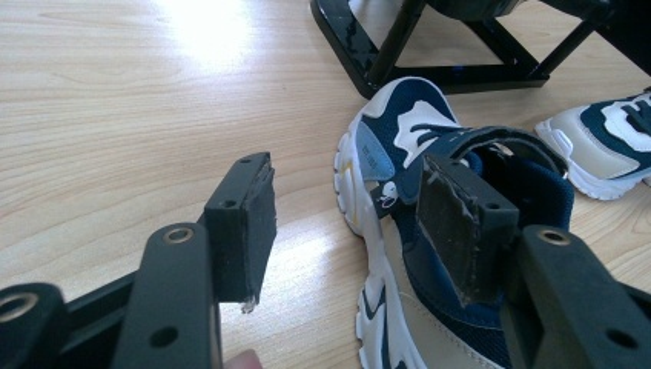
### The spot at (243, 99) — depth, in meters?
0.248 m.

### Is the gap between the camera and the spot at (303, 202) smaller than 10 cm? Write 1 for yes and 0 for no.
0

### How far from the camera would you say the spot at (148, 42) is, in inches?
9.9 in.

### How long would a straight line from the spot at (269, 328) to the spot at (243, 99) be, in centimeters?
16.1 cm.

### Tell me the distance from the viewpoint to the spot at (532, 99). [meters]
0.378 m.

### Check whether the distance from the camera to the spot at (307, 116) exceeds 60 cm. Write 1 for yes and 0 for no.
0

